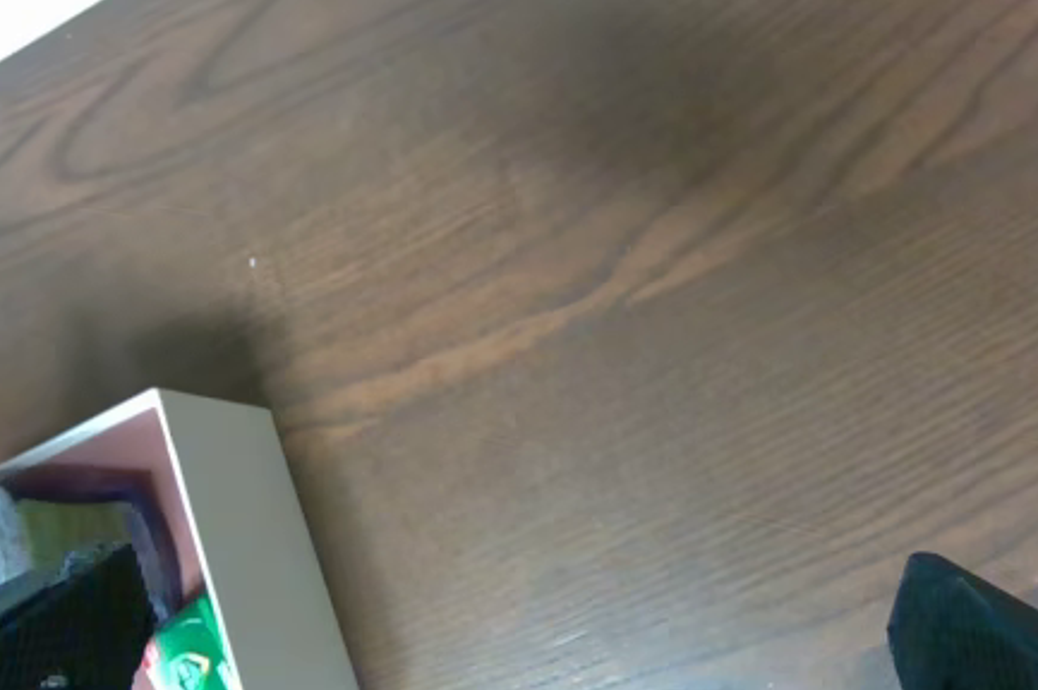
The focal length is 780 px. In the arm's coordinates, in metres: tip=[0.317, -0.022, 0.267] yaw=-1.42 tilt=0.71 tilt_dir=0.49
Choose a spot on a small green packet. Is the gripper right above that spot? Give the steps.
Small green packet: pixel (188, 664)
Going straight down, the gripper lands at: (676, 543)
Gap right in the image ≈ -0.228 m
Gap up in the image ≈ -0.059 m
Image right, in the arm's axes = (cos(yaw), sin(yaw)) = (cos(-1.42), sin(-1.42)) = (0.150, -0.989)
Image up, in the arm's axes = (-sin(yaw), cos(yaw)) = (0.989, 0.150)
Move = gap right × image right + gap up × image up = -0.228 × (0.150, -0.989) + (-0.059) × (0.989, 0.150) = (-0.093, 0.217) m
Goal = tip + move = (0.317, -0.022) + (-0.093, 0.217) = (0.224, 0.195) m
Length of the move = √((-0.093)² + 0.217²) = 0.236 m
Lined up (within 0.02 m)? 0.236 ≥ 0.02, so no
